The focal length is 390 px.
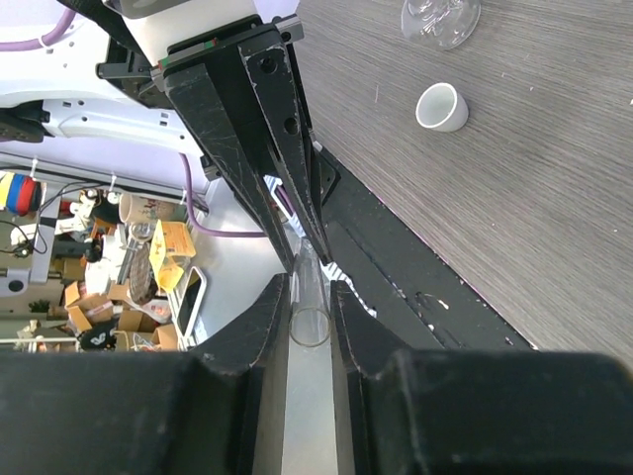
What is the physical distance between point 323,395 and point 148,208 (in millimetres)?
661

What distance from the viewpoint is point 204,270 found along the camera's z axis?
85.4cm

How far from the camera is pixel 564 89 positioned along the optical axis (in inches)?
12.54

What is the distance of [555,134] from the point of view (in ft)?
1.05

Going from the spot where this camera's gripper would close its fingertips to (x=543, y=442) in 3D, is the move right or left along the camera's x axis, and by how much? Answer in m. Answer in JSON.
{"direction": "right", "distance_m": 0.020}

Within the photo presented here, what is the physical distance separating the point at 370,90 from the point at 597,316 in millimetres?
364

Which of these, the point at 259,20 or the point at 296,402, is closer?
the point at 259,20

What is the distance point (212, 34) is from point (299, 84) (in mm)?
55

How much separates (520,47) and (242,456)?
41.0 centimetres

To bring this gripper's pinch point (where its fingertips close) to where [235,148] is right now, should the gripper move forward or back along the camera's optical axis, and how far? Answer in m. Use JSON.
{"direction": "forward", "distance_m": 0.050}

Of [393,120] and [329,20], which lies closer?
[393,120]

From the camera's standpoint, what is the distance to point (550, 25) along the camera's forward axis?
0.34 m

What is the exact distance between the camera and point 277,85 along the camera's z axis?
19.0cm

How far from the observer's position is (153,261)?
0.94 m

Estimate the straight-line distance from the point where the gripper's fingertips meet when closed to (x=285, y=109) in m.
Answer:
0.10

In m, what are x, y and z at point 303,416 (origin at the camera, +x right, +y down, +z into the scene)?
(-0.020, 0.245, 0.528)

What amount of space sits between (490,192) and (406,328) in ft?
0.53

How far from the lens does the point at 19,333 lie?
141.33 inches

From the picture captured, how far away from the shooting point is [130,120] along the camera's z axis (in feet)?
1.51

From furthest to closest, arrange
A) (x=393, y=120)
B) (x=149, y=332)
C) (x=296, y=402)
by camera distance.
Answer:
(x=149, y=332) → (x=296, y=402) → (x=393, y=120)

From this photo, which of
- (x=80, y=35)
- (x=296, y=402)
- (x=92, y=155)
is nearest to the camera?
(x=80, y=35)

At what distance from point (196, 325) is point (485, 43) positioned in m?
0.74

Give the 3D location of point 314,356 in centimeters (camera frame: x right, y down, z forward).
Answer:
(-0.5, 16.2, 52.6)

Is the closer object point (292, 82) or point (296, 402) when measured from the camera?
point (292, 82)

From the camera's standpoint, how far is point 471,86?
0.39 m

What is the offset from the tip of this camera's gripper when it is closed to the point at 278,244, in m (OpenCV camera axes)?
(-0.019, -0.014, 0.069)

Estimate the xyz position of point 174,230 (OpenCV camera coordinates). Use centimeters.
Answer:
(-33.7, -1.6, 90.7)
